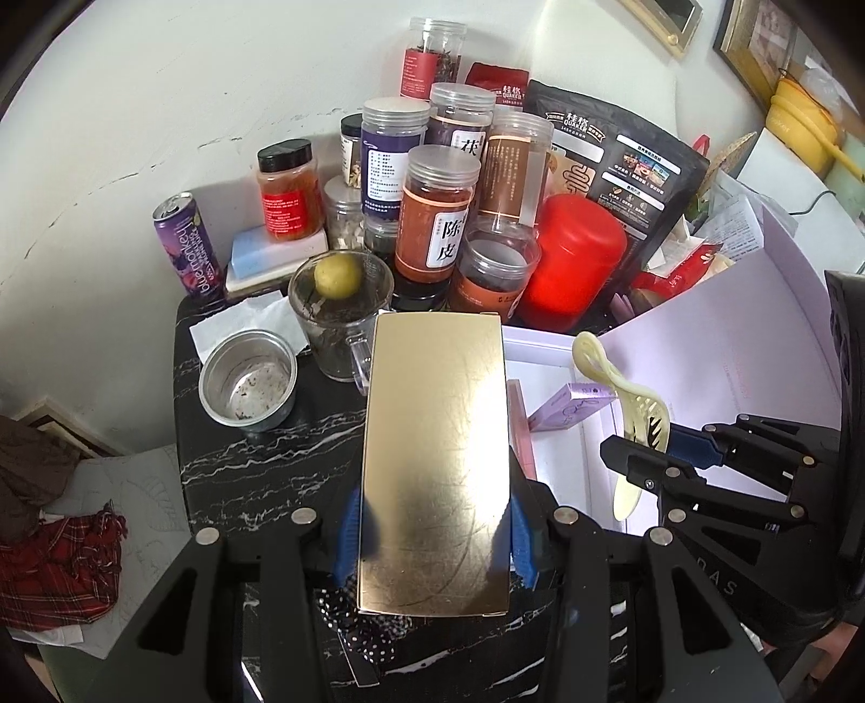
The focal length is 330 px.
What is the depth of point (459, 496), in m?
0.092
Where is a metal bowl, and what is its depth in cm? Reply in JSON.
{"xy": [248, 378], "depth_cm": 31.2}
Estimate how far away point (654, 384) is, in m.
0.255
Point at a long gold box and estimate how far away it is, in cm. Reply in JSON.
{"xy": [435, 459], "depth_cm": 9.6}
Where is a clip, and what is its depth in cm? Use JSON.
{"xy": [632, 400], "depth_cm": 12.7}
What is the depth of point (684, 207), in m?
0.279
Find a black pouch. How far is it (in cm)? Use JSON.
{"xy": [621, 157], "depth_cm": 28.5}
